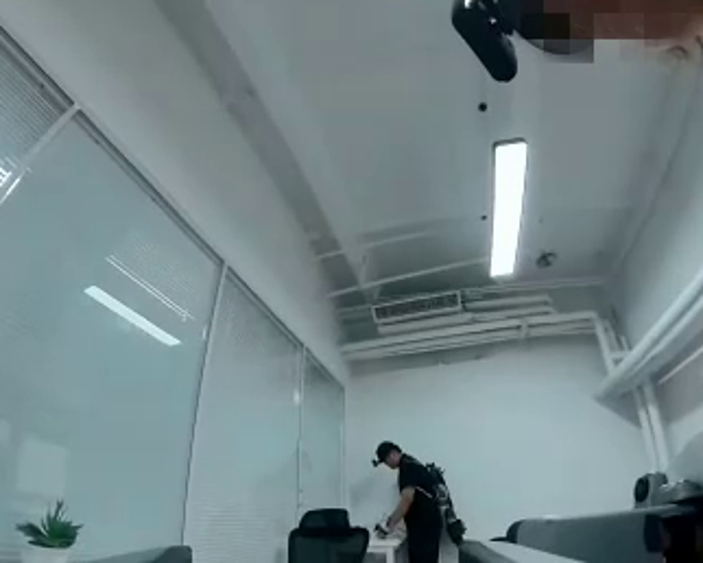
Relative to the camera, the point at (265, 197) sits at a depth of 2.50 m.
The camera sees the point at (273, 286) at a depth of 2.30 m.
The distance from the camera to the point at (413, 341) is 3.29 m.
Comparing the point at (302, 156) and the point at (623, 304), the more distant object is the point at (623, 304).
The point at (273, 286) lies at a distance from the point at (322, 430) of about 1.26 m.
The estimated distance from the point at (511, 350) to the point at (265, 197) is 2.85 m.
